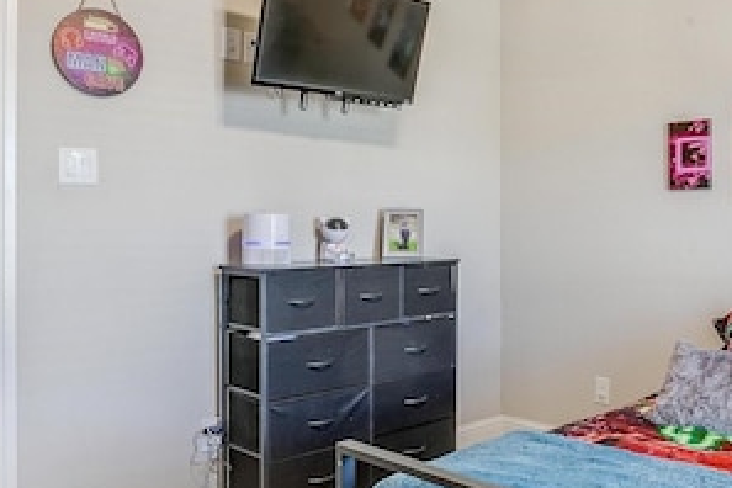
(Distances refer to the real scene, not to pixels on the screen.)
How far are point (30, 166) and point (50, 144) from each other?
99 mm

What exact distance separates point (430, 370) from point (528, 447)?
1351mm

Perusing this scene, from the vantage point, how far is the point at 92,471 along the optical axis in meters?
2.92

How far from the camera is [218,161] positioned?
3.19 m

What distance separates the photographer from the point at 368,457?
175 cm

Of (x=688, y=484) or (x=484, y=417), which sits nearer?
(x=688, y=484)

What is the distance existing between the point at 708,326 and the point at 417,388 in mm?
1318

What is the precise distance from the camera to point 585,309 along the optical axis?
372cm

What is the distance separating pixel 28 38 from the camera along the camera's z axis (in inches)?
108

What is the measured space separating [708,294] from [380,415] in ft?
5.01

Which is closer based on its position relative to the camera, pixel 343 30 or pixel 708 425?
pixel 708 425

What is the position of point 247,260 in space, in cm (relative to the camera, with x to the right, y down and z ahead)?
(-44, 6, 312)

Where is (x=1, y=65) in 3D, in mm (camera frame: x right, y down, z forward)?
(-1137, -573, 2702)

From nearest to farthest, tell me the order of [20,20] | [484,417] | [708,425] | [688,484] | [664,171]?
1. [688,484]
2. [708,425]
3. [20,20]
4. [664,171]
5. [484,417]

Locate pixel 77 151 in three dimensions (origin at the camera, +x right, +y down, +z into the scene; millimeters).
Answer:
(-963, -318, 2860)

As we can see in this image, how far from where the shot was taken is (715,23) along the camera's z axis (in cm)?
316

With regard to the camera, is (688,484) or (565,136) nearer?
(688,484)

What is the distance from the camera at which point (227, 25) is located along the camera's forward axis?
320 centimetres

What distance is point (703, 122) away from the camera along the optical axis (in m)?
3.20

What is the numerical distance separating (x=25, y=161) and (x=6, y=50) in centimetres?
36

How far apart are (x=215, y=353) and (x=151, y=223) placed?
57 cm

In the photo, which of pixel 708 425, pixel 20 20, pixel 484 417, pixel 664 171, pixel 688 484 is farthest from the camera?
pixel 484 417

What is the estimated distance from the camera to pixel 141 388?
3026mm
